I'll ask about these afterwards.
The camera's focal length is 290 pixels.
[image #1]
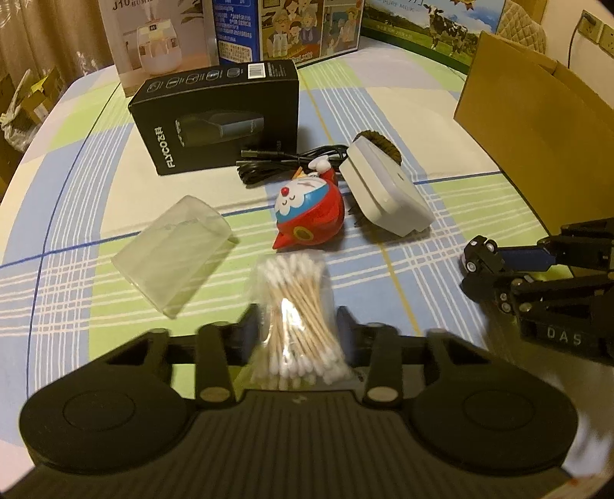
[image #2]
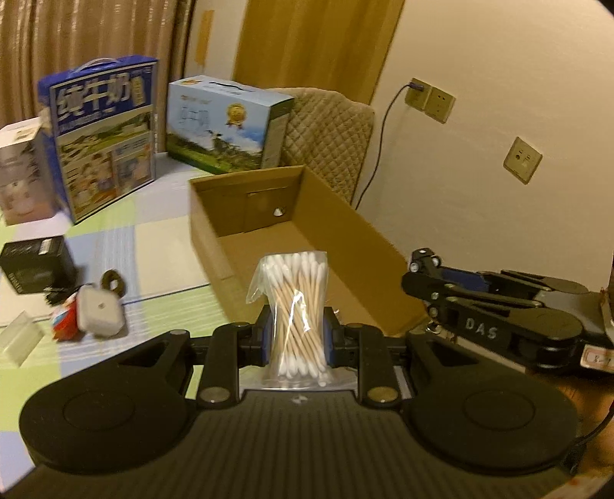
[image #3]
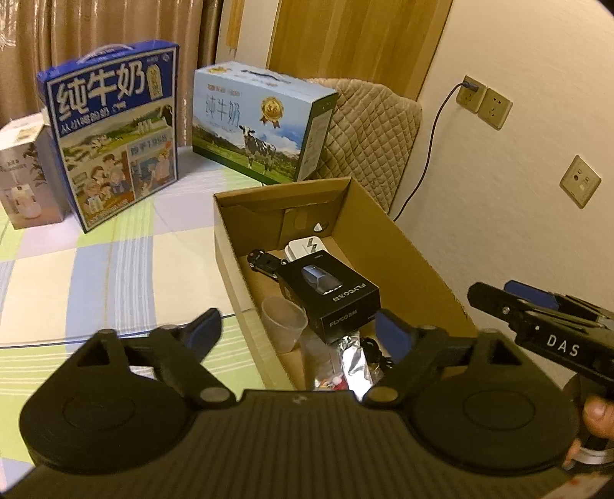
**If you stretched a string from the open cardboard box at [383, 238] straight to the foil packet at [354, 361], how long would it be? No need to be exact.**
17 cm

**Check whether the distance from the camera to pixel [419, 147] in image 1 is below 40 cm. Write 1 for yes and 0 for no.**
1

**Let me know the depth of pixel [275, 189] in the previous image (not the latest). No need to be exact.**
50 cm

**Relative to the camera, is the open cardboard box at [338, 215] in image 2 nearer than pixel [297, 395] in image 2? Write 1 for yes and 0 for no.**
0

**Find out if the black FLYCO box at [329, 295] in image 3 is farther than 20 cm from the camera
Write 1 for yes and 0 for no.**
1

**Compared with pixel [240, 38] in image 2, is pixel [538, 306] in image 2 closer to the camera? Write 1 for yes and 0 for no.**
1

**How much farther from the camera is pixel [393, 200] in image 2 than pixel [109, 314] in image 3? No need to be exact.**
60 cm

